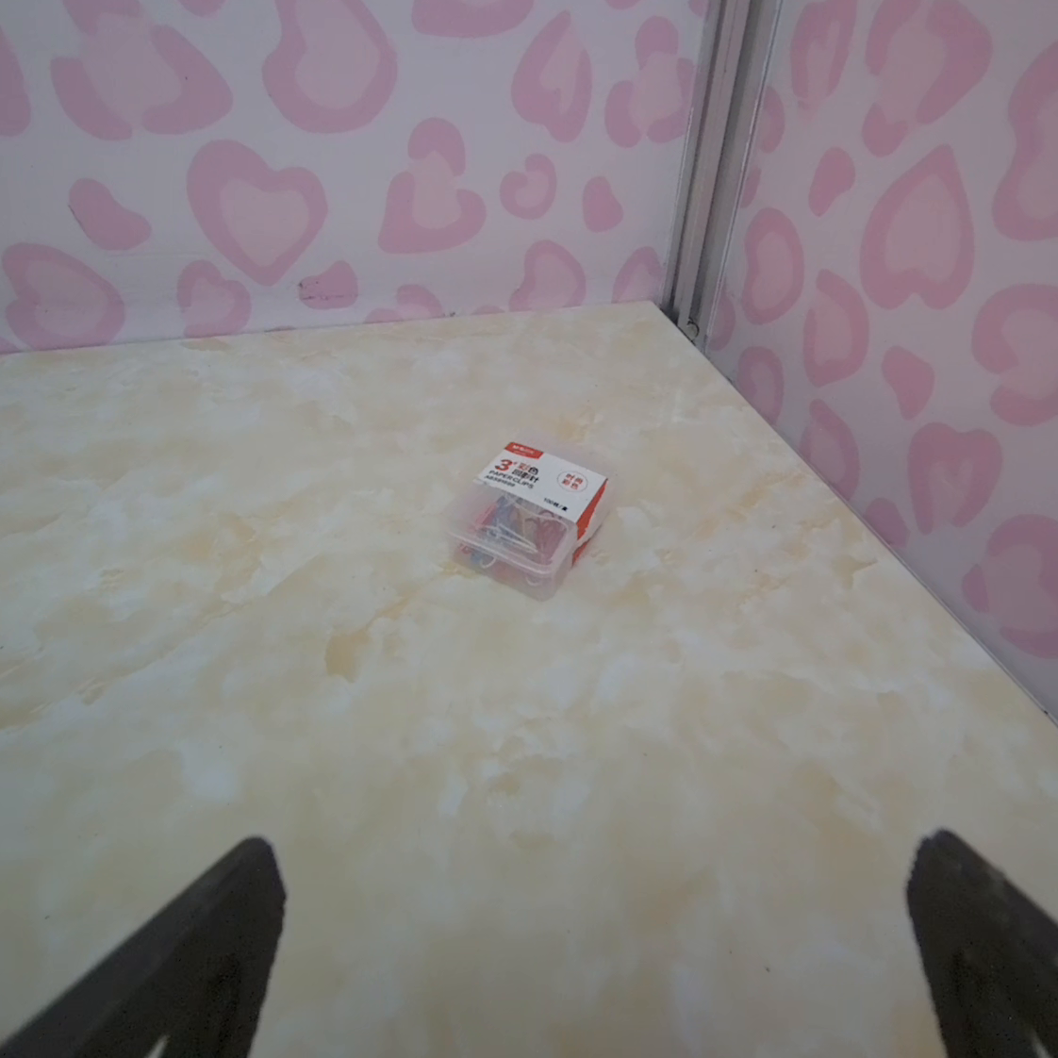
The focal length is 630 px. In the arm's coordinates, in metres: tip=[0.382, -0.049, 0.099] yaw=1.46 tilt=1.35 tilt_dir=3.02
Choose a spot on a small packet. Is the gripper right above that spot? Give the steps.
Small packet: pixel (523, 522)
Going straight down, the gripper lands at: (557, 1051)
Offset right in the picture ~ -0.019 m
Offset up in the picture ~ 0.156 m
Picture right, in the arm's axes = (cos(yaw), sin(yaw)) = (cos(1.46), sin(1.46)) = (0.111, 0.994)
Picture up, in the arm's axes = (-sin(yaw), cos(yaw)) = (-0.994, 0.111)
Move = offset right * picture right + offset up * picture up = -0.019 * (0.111, 0.994) + 0.156 * (-0.994, 0.111) = (-0.157, -0.002) m
Target = tip + move = (0.382, -0.049) + (-0.157, -0.002) = (0.225, -0.051) m
Length of the move = sqrt((-0.157)**2 + (-0.002)**2) = 0.157 m
Lined up (within 0.02 m)? 0.157 >= 0.02, so no
